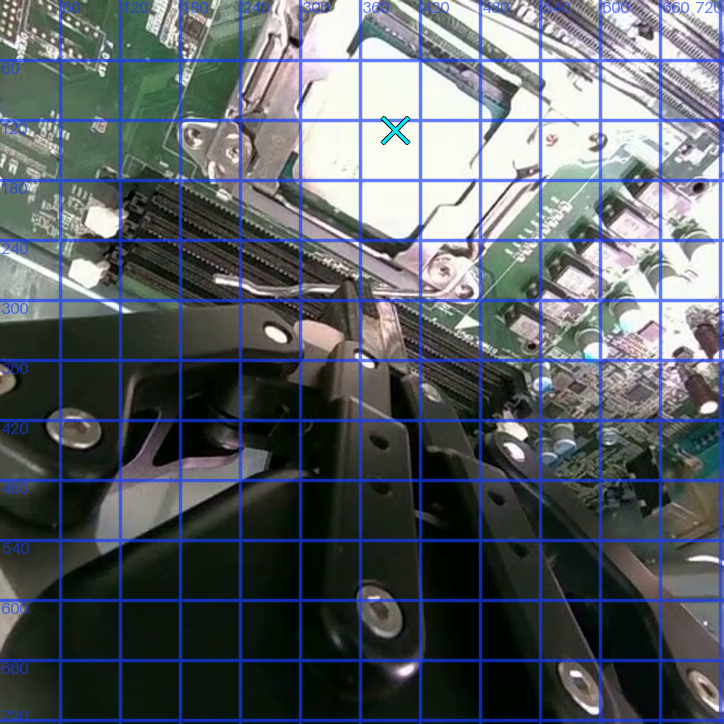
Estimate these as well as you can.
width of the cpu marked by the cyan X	4.6 centimeters
